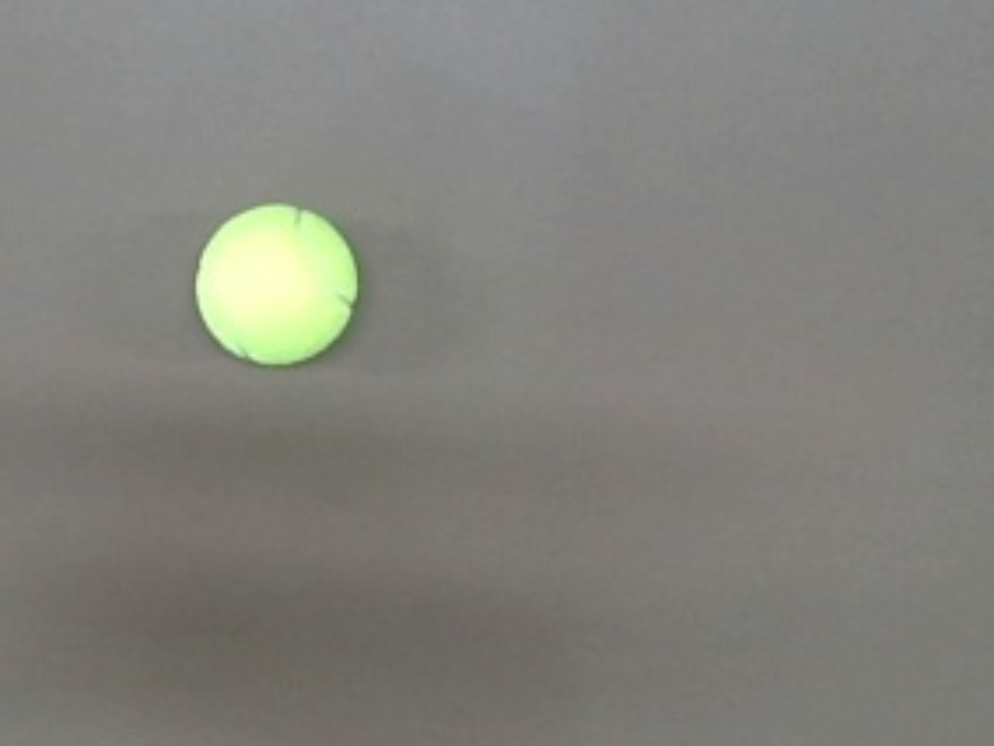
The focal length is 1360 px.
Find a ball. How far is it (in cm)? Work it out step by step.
Location: (281, 281)
Opposite edges: (194, 285), (358, 285)
Size in pixels = 358 - 194 = 164 px
Physical size: about 6.8 cm
Distance = focal length * physical size / size in pixels = 1360 * 6.8 / 164 = 56.4 cm
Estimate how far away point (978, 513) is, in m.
0.609
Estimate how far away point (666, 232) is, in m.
0.589
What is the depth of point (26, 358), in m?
0.602
